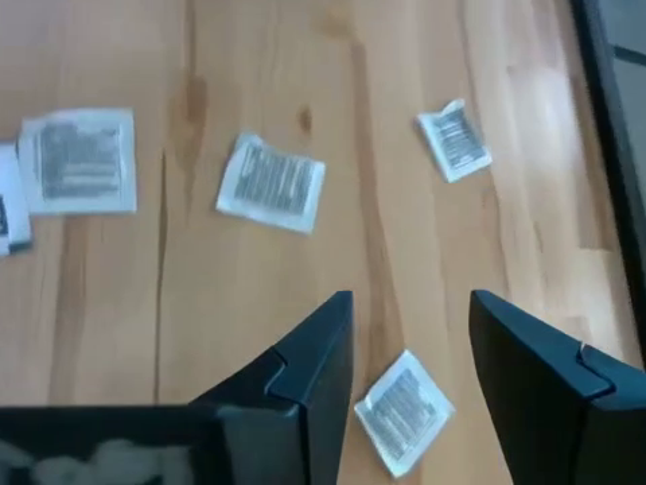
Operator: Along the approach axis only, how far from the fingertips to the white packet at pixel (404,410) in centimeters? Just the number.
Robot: 12
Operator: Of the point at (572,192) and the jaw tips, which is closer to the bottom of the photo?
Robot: the jaw tips
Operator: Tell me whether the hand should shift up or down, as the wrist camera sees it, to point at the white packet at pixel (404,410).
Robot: down
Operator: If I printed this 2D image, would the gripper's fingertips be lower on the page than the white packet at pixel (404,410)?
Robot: no
